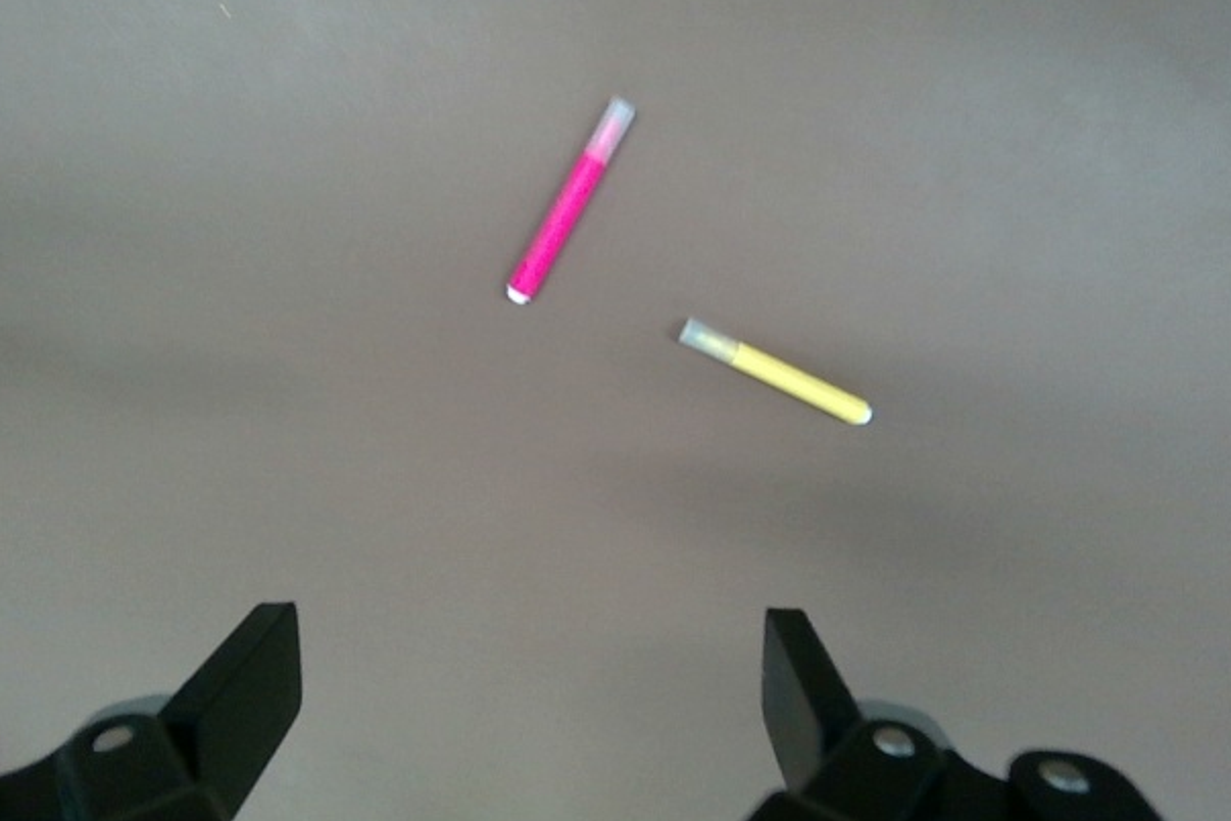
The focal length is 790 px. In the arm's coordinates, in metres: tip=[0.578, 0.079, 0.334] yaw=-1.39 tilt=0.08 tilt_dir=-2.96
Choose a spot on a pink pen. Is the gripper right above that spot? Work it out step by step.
Pink pen: at (580, 182)
Where the gripper would land: (569, 329)
Error right in the image ≈ 0.009 m
Error up in the image ≈ 0.090 m
Image right, in the arm's axes = (cos(yaw), sin(yaw)) = (cos(-1.39), sin(-1.39)) = (0.180, -0.984)
Image up, in the arm's axes = (-sin(yaw), cos(yaw)) = (0.984, 0.180)
Move = error right × image right + error up × image up = 0.009 × (0.180, -0.984) + 0.090 × (0.984, 0.180) = (0.090, 0.007) m
Goal = tip + move = (0.578, 0.079) + (0.090, 0.007) = (0.668, 0.086) m
Length of the move = √(0.090² + 0.007²) = 0.090 m
Lined up (within 0.02 m)? 0.090 ≥ 0.02, so no
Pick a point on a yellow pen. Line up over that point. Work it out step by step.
Yellow pen: at (717, 346)
Where the gripper would land: (569, 329)
Error right in the image ≈ 0.092 m
Error up in the image ≈ -0.011 m
Image right, in the arm's axes = (cos(yaw), sin(yaw)) = (cos(-1.39), sin(-1.39)) = (0.180, -0.984)
Image up, in the arm's axes = (-sin(yaw), cos(yaw)) = (0.984, 0.180)
Move = error right × image right + error up × image up = 0.092 × (0.180, -0.984) + (-0.011) × (0.984, 0.180) = (0.006, -0.093) m
Goal = tip + move = (0.578, 0.079) + (0.006, -0.093) = (0.584, -0.014) m
Length of the move = √(0.006² + (-0.093)²) = 0.093 m
Lined up before moving (within 0.02 m)? 0.093 ≥ 0.02, so no
